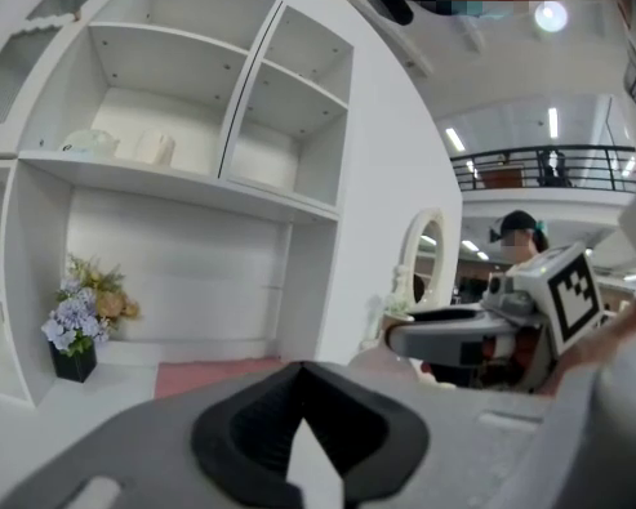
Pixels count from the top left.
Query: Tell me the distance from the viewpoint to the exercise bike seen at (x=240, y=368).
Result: Not in view
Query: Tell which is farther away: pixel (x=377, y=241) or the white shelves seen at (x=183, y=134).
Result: Pixel (x=377, y=241)
